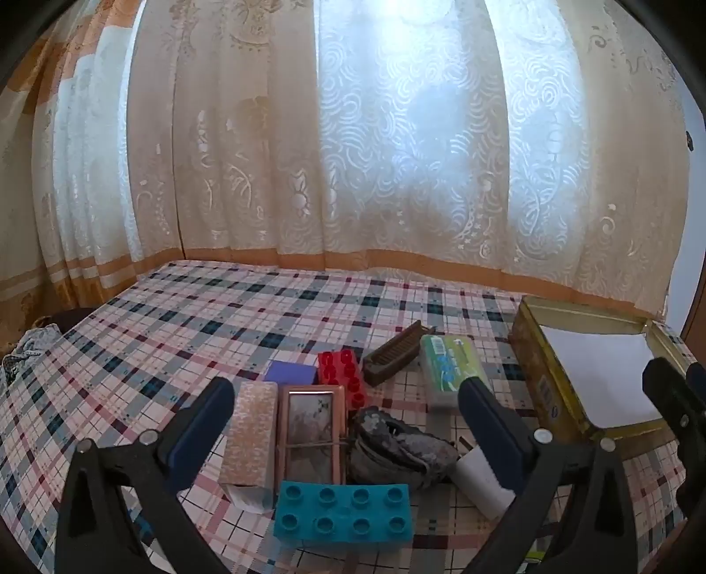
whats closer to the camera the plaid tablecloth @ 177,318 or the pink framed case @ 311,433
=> The pink framed case is the nearer one.
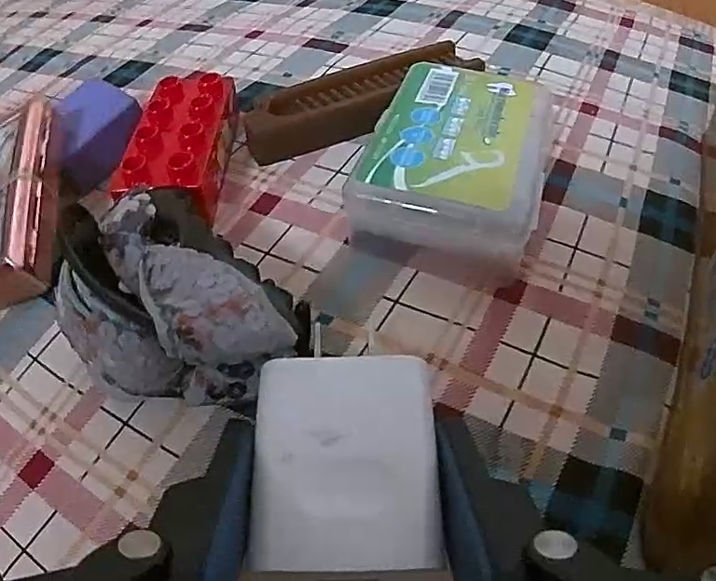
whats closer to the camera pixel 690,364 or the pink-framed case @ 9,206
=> Pixel 690,364 is the nearer one.
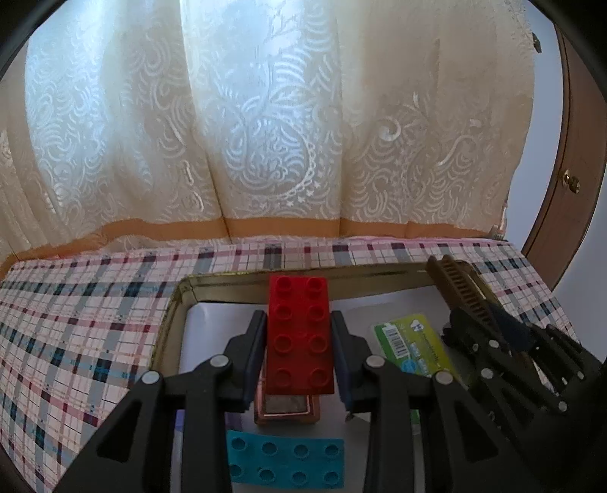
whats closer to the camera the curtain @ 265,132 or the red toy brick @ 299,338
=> The red toy brick is the nearer one.
